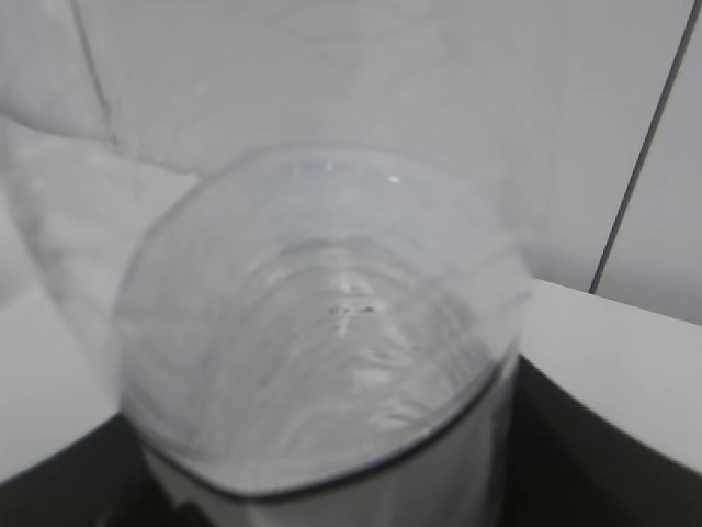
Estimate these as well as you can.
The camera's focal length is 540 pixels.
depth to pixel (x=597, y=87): 12in
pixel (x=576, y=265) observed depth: 14in
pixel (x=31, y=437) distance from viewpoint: 11in
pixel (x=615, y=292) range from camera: 14in
